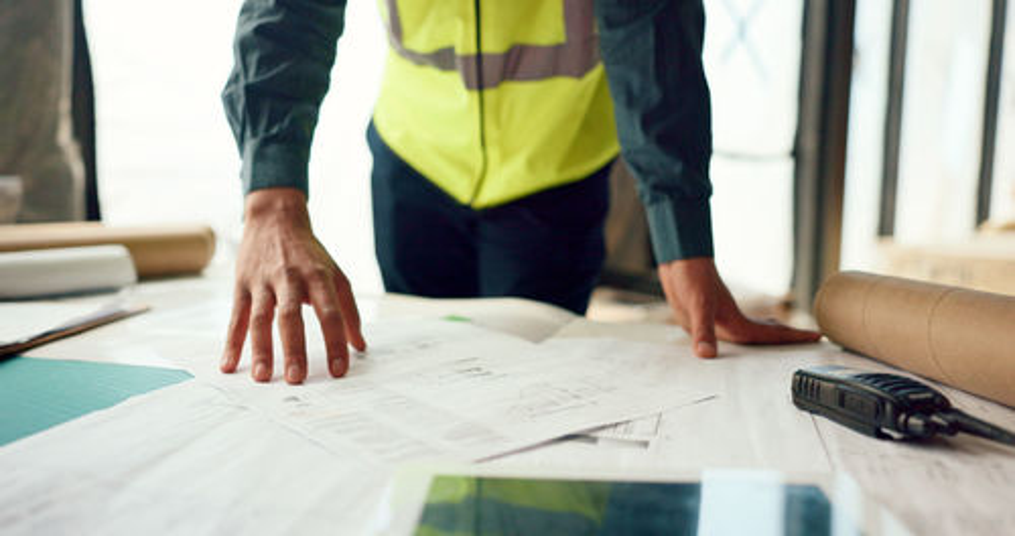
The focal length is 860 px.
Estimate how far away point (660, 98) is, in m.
1.00
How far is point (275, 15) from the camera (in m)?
0.98
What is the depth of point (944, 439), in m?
0.65
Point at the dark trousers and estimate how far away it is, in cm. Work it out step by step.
Pixel: (486, 238)
Opposite edges: (374, 222), (603, 254)
Apparent size = √((603 − 374)² + (254 − 222)²) = 231 px
Actual size ≈ 36.0 cm
Depth = focal length × actual size / apparent size = 860 × 36.0 / 231 = 134.0 cm
